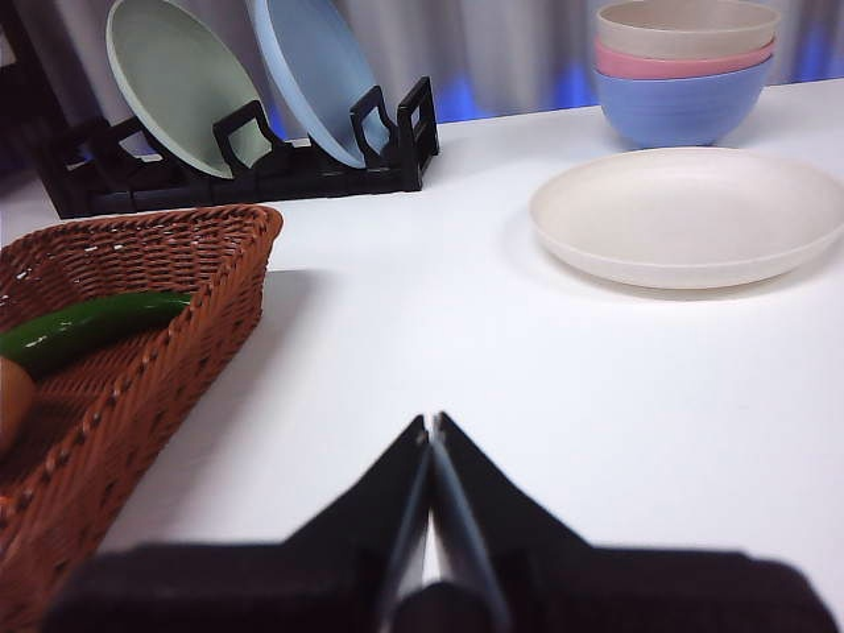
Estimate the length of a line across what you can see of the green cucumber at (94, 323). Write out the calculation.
Real size ≈ 3.0 cm
Endpoints: (85, 301), (105, 347)
Apparent size = √((105 - 85)² + (347 - 301)²) = 50 px
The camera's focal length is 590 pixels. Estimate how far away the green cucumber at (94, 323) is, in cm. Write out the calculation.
Distance = focal length · real size / apparent size = 590 · 3.0 / 50 = 35.4 cm
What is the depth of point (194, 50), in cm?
64.5
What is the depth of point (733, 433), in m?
0.26
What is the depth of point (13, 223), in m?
0.66
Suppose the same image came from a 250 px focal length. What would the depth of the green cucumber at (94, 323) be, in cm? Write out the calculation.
Distance = focal length · real size / apparent size = 250 · 3.0 / 50 = 15.0 cm
